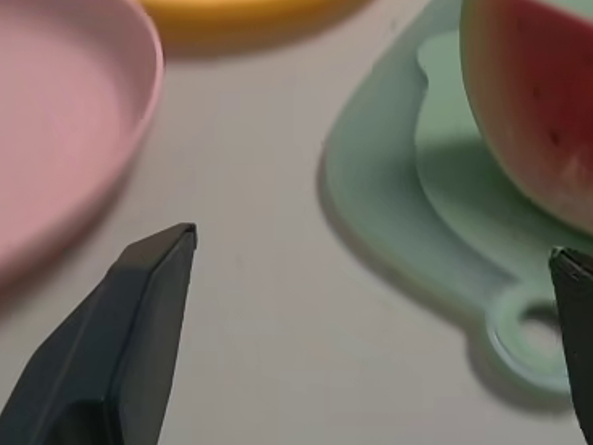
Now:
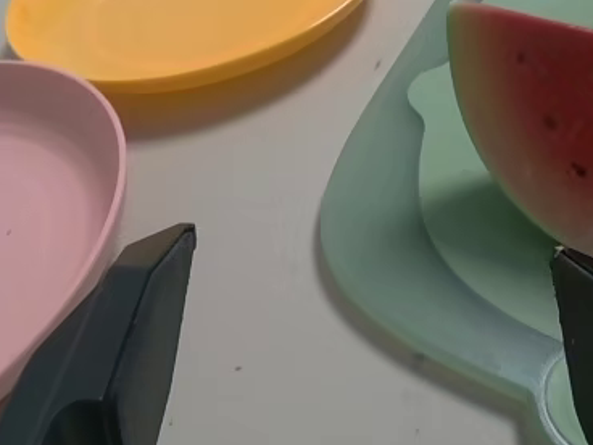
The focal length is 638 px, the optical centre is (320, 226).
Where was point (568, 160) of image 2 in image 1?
[545, 127]
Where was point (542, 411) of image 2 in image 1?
[490, 327]
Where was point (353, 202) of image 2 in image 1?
[357, 141]
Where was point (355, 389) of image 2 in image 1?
[339, 293]
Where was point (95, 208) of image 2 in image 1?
[127, 114]
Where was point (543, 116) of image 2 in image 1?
[531, 87]
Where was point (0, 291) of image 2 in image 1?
[37, 173]
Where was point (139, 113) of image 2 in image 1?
[171, 36]
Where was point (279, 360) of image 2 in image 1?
[278, 262]
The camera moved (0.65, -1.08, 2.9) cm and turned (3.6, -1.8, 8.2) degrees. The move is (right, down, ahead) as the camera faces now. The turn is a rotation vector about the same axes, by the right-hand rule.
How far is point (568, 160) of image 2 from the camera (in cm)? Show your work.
Match in image 1: (545, 127)
Lens distortion: small
With the camera's turn undone = (545, 127) rotated by (-3.6, 1.8, -8.2) degrees = (552, 134)
Parallax in y = 134 - 160 = -26 px
Pixels from centre = 134 - 226 = -92 px
Depth = (focal length * move down - pixels from centre * move ahead) / parallax = (638 * (-1.08) - (-92) * 2.9) / (-26) = (-689.04 - (-266.8)) / (-26) = -422.24 / (-26) = 16.2 cm
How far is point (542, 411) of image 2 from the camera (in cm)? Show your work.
Match in image 1: (490, 327)
Lens distortion: small
With the camera's turn undone = (490, 327) rotated by (-3.6, 1.8, -8.2) degrees = (529, 342)
Parallax in y = 342 - 411 = -69 px
Pixels from centre = 342 - 226 = 116 px
Depth = (focal length * move down - pixels from centre * move ahead) / parallax = (638 * (-1.08) - 116 * 2.9) / (-69) = (-689.04 - 336.4) / (-69) = -1025.44 / (-69) = 14.9 cm
